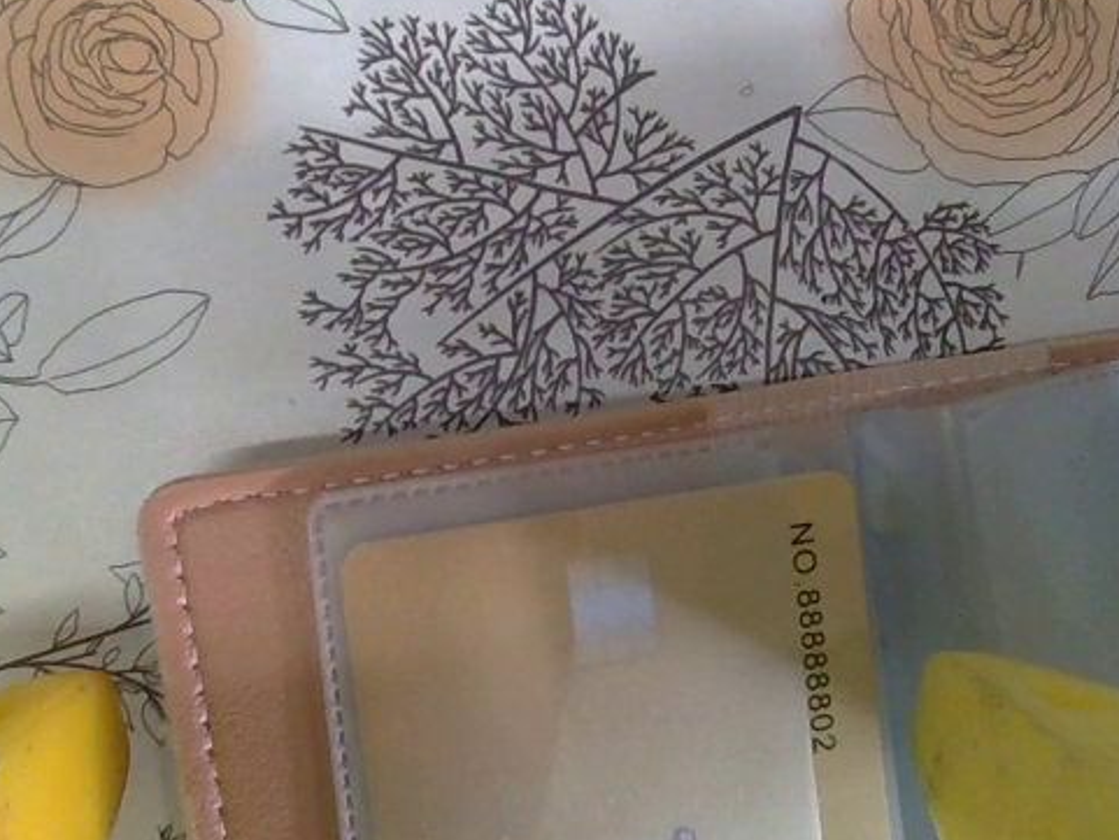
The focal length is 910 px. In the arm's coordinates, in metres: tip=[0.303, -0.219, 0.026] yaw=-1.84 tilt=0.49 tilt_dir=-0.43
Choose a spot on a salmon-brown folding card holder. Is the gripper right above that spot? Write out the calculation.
Salmon-brown folding card holder: pixel (564, 675)
Where the gripper would land: (515, 697)
Gap right in the picture ≈ 0.005 m
Gap up in the picture ≈ 0.002 m
Picture right, in the arm's axes = (cos(yaw), sin(yaw)) = (cos(-1.84), sin(-1.84)) = (-0.266, -0.964)
Picture up, in the arm's axes = (-sin(yaw), cos(yaw)) = (0.964, -0.266)
Move = gap right · picture right + gap up · picture up = 0.005 · (-0.266, -0.964) + 0.002 · (0.964, -0.266) = (0.001, -0.005) m
New position = tip + move = (0.303, -0.219) + (0.001, -0.005) = (0.304, -0.224) m
Distance to move = √(0.001² + (-0.005)²) = 0.005 m
Lined up (within 0.02 m)? 0.005 < 0.02, so yes
